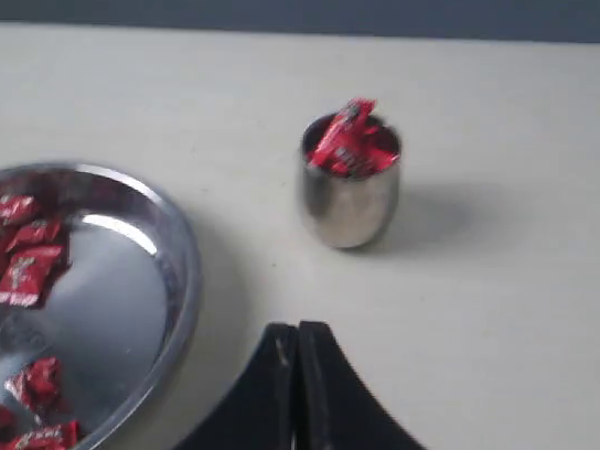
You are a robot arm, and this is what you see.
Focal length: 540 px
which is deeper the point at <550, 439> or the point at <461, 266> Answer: the point at <461, 266>
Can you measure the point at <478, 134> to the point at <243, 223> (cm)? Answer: 23.1 cm
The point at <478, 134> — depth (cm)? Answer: 49.3 cm
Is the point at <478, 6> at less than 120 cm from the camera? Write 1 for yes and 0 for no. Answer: 1
